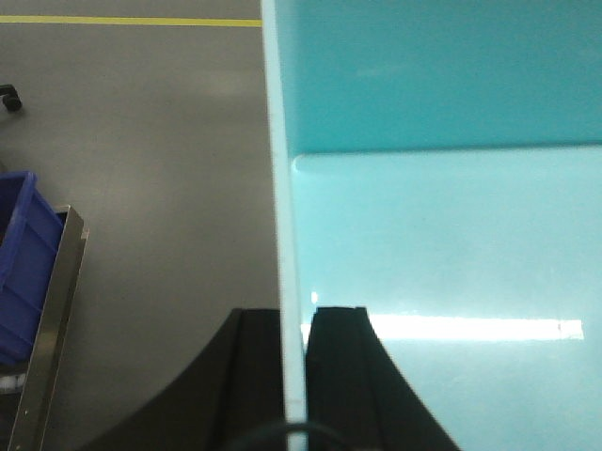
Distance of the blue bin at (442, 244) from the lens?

About 0.224 metres

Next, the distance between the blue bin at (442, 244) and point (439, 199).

About 0.024 metres

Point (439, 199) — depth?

About 0.233 metres

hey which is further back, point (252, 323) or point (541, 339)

Point (541, 339)

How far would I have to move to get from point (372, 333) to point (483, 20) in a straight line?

About 0.166 metres

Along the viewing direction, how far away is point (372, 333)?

About 0.101 metres

